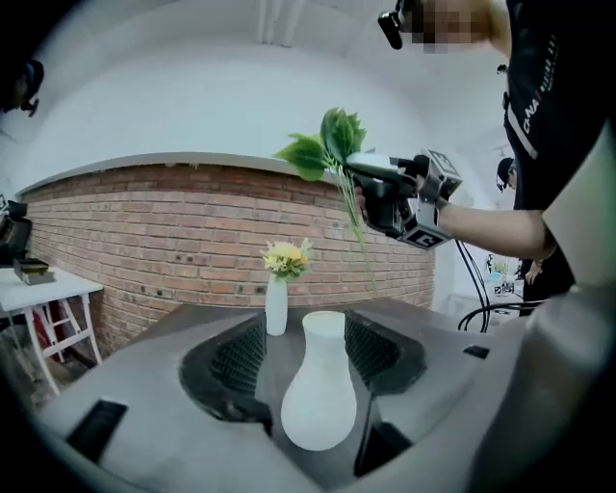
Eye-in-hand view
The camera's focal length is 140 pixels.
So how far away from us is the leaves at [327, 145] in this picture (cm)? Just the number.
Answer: 19.7
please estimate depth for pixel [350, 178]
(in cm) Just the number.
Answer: 22.1
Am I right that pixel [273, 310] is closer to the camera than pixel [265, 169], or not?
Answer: Yes
